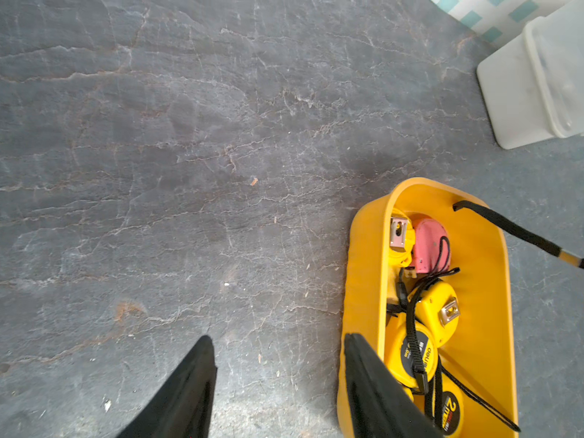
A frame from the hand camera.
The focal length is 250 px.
Determine if the end effector, advanced 30cm along its pointing direction, would still be short of the pink tape near x=427, y=239.
(a) Yes
(b) No
b
What is the lateral distance, with direction, from the gripper tips to the pink tape near x=427, y=239?
(a) 17cm left
(b) 17cm right
b
